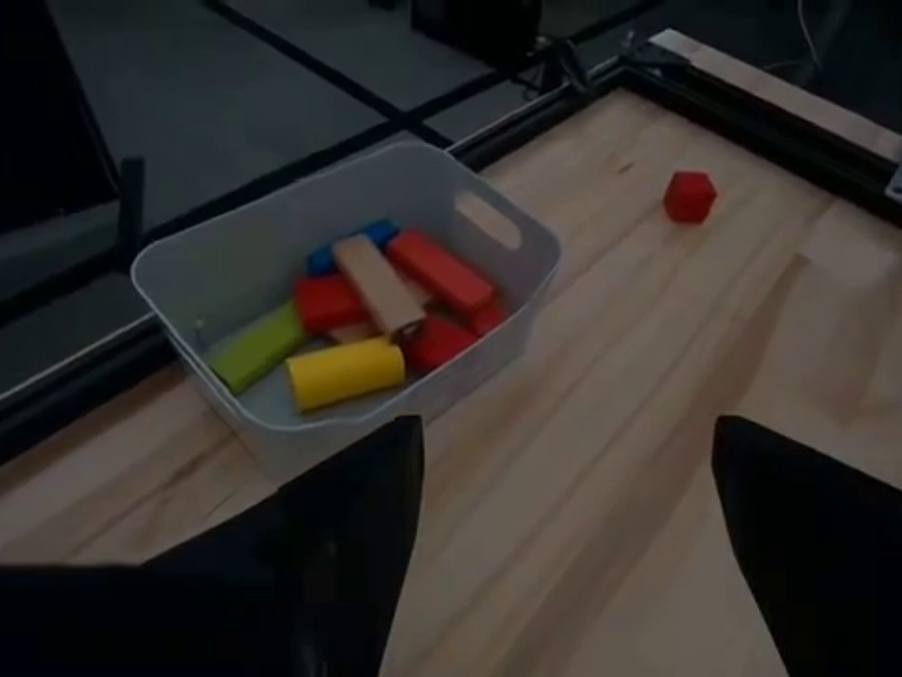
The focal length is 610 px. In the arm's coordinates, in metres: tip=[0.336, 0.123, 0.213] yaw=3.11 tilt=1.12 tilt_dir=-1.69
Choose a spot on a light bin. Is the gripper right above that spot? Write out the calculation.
Light bin: pixel (476, 309)
Going straight down, the gripper lands: below the image
Offset right in the image ≈ -0.007 m
Offset up in the image ≈ 0.213 m
Image right, in the arm's axes = (cos(yaw), sin(yaw)) = (cos(3.11), sin(3.11)) = (-1.000, 0.032)
Image up, in the arm's axes = (-sin(yaw), cos(yaw)) = (-0.032, -1.000)
Move = offset right * image right + offset up * image up = -0.007 * (-1.000, 0.032) + 0.213 * (-0.032, -1.000) = (0.000, -0.213) m
New position = tip + move = (0.336, 0.123) + (0.000, -0.213) = (0.336, -0.090) m
Length of the move = sqrt(0.000^2 + (-0.213)^2) = 0.213 m
Lined up (within 0.02 m)? 0.213 >= 0.02, so no
